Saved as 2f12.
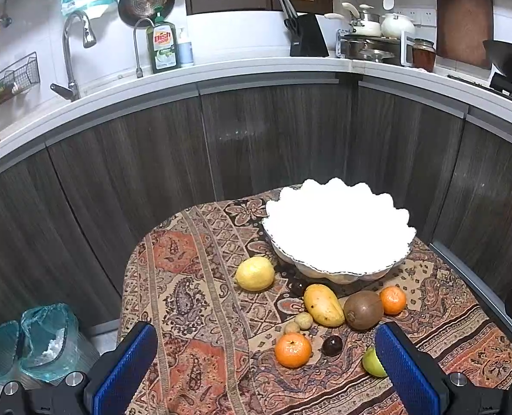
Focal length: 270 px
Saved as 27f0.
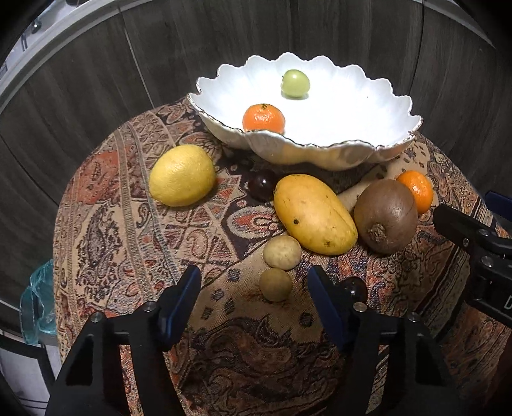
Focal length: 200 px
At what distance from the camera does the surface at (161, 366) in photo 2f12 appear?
30.6cm
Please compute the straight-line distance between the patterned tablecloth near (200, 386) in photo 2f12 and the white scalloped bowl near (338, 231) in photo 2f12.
39.2cm
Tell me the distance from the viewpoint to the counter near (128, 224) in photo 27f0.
17.7cm
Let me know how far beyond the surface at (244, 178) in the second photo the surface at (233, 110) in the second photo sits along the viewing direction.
4.9cm
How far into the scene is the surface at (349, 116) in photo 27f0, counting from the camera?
23.7cm
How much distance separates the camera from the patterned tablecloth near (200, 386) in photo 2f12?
28.2cm
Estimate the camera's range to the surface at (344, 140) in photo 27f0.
20.9cm
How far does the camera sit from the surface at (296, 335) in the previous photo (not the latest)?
30.9cm
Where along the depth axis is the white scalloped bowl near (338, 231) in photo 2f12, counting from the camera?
52.6cm
